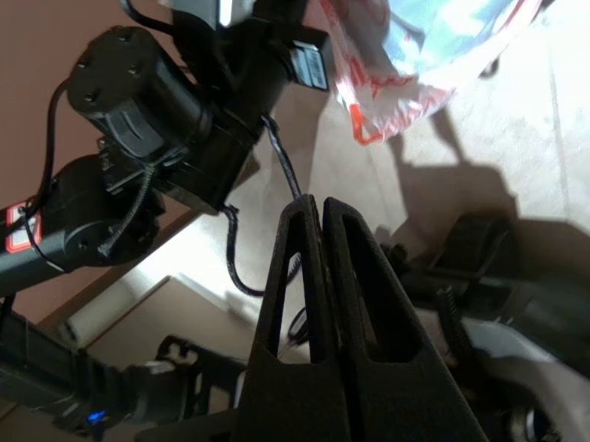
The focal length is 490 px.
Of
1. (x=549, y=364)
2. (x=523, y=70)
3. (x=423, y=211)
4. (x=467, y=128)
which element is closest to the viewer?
(x=549, y=364)

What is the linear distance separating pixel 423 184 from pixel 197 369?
18.55 inches

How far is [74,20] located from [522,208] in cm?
76.4

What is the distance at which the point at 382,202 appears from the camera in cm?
90.8

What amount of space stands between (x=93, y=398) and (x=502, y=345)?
50.8 cm

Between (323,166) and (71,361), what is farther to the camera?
(323,166)

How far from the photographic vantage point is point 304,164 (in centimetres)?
98.3

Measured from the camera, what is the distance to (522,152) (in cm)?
68.1

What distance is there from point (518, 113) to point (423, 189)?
0.211 m

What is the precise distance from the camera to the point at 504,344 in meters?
0.553

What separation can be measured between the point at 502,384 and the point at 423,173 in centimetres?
35.3

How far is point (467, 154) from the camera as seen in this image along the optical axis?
73.7cm

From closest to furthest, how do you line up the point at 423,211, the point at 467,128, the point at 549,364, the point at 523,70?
the point at 549,364
the point at 523,70
the point at 467,128
the point at 423,211

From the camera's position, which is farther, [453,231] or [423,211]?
[423,211]

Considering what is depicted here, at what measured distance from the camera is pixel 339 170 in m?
0.927

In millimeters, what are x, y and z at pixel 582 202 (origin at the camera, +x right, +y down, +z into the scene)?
(389, -24, 667)

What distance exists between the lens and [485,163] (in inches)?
28.57

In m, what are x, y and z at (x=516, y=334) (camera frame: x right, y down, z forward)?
(0.242, 0.124, 0.533)

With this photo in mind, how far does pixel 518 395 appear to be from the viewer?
0.592 m

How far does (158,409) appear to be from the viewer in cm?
69.7

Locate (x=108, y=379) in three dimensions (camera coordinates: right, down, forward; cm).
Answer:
(-25.3, 21.6, 64.7)

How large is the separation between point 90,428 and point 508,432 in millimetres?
534

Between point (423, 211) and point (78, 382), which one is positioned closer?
point (78, 382)
